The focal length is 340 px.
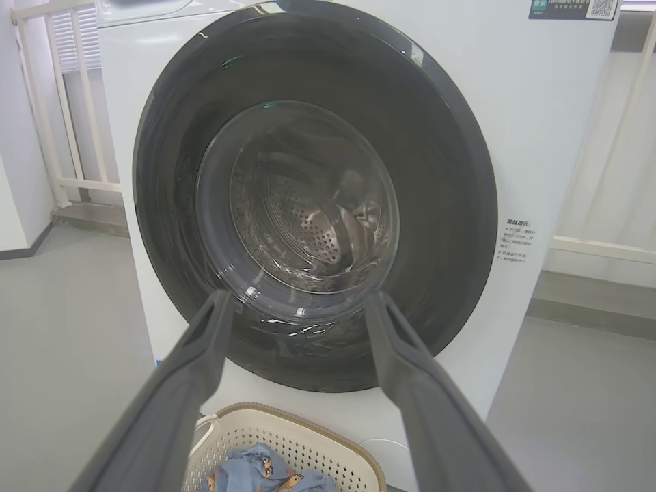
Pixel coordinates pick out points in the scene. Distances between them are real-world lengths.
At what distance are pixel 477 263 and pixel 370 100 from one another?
7.58 inches

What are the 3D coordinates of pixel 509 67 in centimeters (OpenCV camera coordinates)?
(16.4, -16.3, 33.6)

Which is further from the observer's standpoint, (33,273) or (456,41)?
(33,273)

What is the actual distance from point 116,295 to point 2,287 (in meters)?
0.47

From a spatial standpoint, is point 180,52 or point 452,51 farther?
point 180,52

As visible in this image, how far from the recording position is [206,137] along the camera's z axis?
1.449 ft

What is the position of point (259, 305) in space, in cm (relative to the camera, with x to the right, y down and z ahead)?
(-11.1, 9.4, 52.2)

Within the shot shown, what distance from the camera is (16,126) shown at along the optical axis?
4.512 feet

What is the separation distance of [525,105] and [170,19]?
1.355 feet

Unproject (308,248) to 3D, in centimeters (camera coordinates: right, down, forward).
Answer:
(-3.0, 0.4, 49.6)

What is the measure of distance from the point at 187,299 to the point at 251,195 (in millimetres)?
196

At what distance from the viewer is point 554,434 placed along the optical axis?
2.363ft

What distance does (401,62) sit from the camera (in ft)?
1.05

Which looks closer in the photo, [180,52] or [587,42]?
[587,42]

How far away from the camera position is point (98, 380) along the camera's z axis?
2.404ft

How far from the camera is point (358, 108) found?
1.190 ft

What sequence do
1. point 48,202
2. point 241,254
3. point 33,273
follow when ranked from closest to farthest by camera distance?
point 241,254 → point 33,273 → point 48,202

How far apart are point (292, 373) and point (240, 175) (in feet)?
0.97

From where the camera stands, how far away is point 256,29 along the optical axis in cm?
35.3

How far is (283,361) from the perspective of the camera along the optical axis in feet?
1.58

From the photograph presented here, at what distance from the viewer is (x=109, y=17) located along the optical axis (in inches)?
17.13

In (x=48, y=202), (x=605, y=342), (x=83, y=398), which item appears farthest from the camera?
(x=48, y=202)

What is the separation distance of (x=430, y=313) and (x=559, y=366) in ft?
2.59
